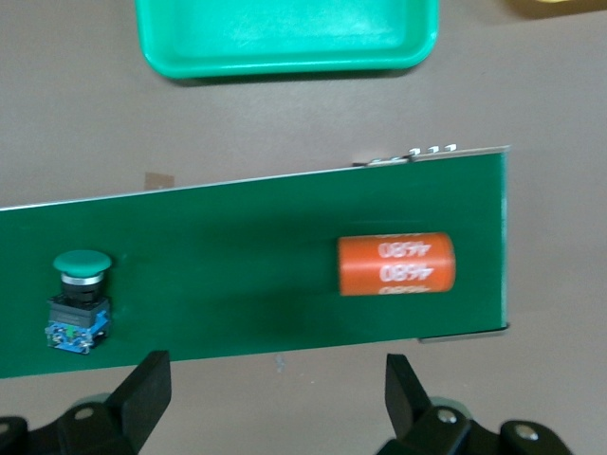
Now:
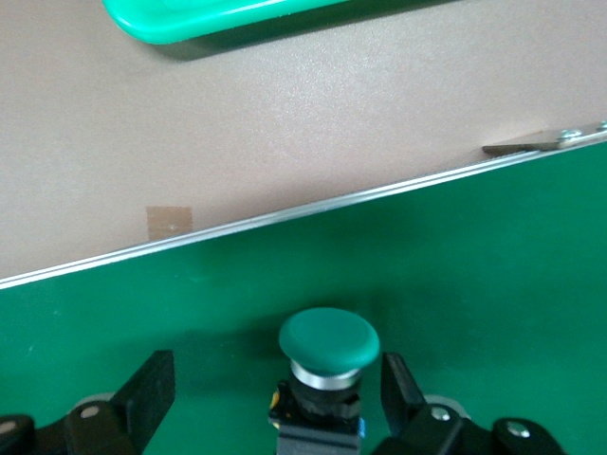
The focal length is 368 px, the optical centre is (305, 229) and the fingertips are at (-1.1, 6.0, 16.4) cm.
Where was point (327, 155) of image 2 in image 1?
[262, 155]
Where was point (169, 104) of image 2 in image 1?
[169, 111]
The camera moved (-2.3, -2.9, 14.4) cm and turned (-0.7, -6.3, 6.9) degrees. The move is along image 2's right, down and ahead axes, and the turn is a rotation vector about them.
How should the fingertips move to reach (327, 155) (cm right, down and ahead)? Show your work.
In image 1: (262, 155)
Lens distortion: small
With the camera's turn undone = (262, 155) rotated by (0.7, 6.3, -6.9) degrees = (294, 154)
Parallax in x = 294 - 327 = -33 px
Pixels from centre = 294 - 305 = -11 px
Depth = (focal length × move right - pixels from centre × move ahead) / parallax = (368 × (-2.3) - (-11) × 14.4) / (-33) = (-846.4 - (-158.4)) / (-33) = -688 / (-33) = 20.8 cm
Right of the camera = (x - centre x) × depth / focal length = (327 - 305) × 20.8 / 368 = 1.2 cm
Down from the camera = (y - centre y) × depth / focal length = (155 - 229) × 20.8 / 368 = -4.2 cm
From the fingertips = (right, down, depth) - fingertips = (1.2, -4.2, 20.8) - (-1.1, 6.0, 16.4) = (2.3, -10.2, 4.4) cm
Would closing now pinch that exact spot? no
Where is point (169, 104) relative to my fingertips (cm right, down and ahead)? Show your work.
In image 1: (169, 111)
Lens distortion: small
With the camera's turn undone = (169, 111) rotated by (0.7, 6.3, -6.9) degrees = (200, 125)
Parallax in x = 200 - 169 = 31 px
Pixels from centre = 200 - 305 = -105 px
Depth = (focal length × move right - pixels from centre × move ahead) / parallax = (368 × (-2.3) - (-105) × 14.4) / 31 = (-846.4 - (-1512)) / 31 = 665.6 / 31 = 21.5 cm
Right of the camera = (x - centre x) × depth / focal length = (169 - 305) × 21.5 / 368 = -7.9 cm
Down from the camera = (y - centre y) × depth / focal length = (104 - 229) × 21.5 / 368 = -7.3 cm
From the fingertips = (right, down, depth) - fingertips = (-7.9, -7.3, 21.5) - (-1.1, 6.0, 16.4) = (-6.8, -13.3, 5.1) cm
Would closing now pinch that exact spot? no
